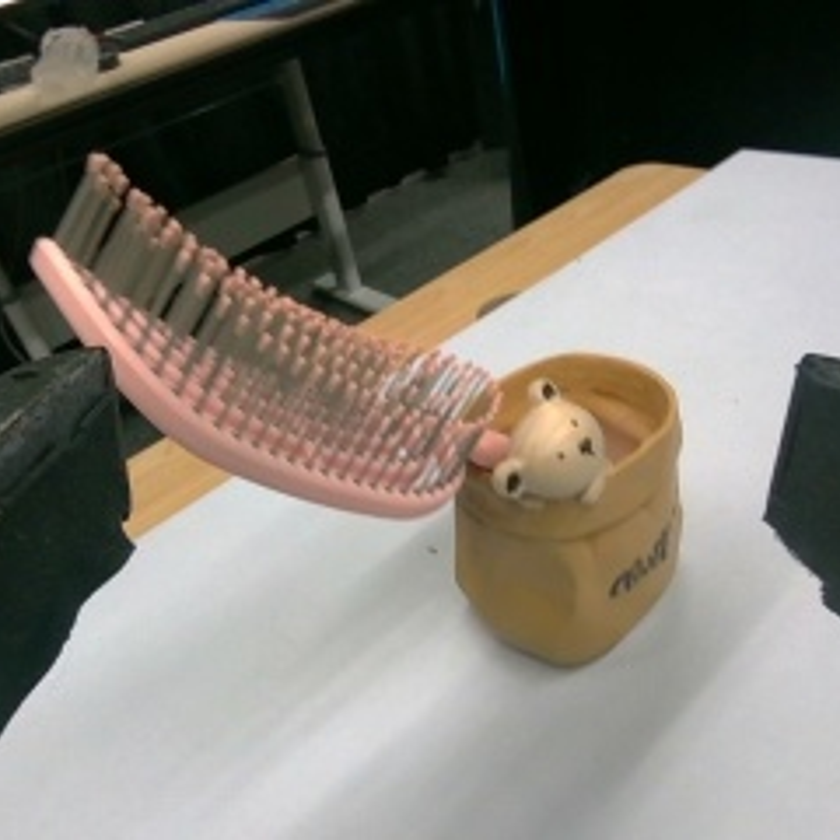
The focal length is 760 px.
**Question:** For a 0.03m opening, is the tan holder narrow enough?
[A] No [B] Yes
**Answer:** A

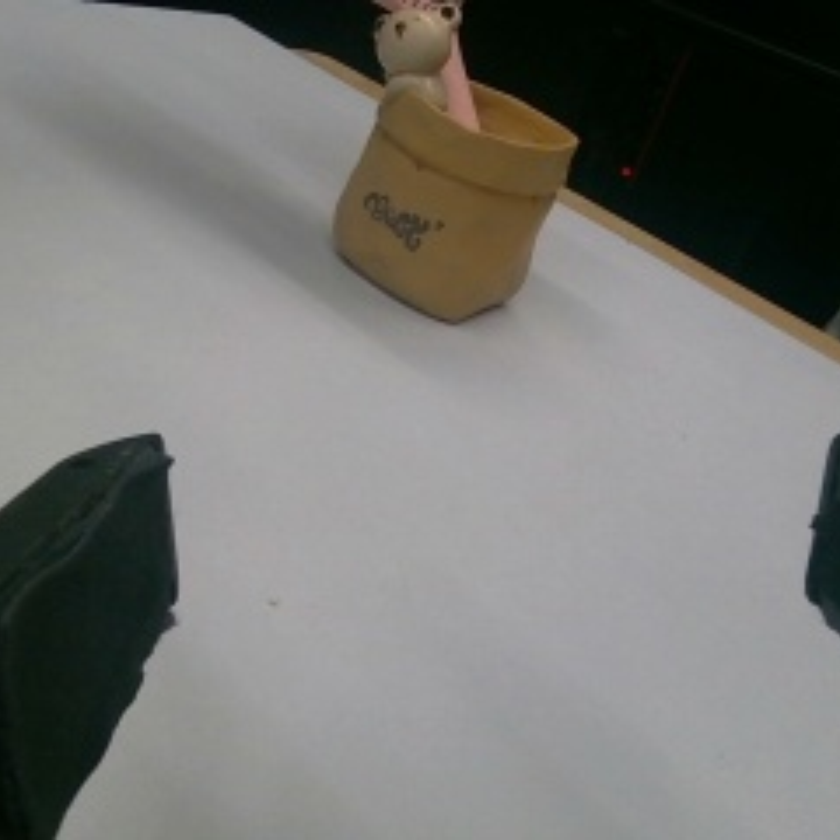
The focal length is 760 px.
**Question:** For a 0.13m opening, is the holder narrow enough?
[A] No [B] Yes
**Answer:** B

